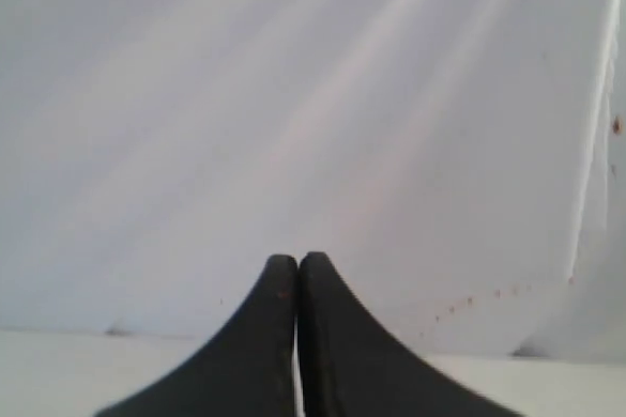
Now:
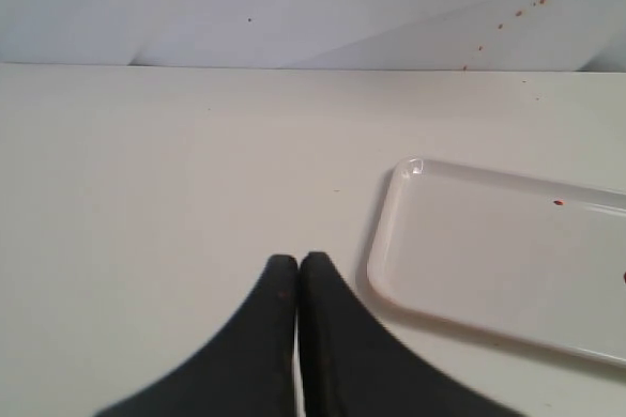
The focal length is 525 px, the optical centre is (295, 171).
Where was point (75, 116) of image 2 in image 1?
[53, 393]
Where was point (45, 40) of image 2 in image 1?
[38, 308]
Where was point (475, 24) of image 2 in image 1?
[416, 315]
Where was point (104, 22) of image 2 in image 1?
[95, 296]
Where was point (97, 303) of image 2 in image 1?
out of view
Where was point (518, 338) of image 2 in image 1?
out of view
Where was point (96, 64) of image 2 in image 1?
[80, 331]
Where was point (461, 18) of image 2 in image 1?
[404, 310]
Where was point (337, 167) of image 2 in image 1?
out of view
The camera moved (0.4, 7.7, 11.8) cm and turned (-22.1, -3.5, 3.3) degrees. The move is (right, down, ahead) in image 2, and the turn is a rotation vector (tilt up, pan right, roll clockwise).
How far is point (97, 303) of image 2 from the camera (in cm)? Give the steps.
In image 1: out of view, so can't triangulate
Depth by eye ~ 35.1 cm
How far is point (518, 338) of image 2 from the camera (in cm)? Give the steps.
In image 1: out of view, so can't triangulate
Depth by eye ~ 33.1 cm
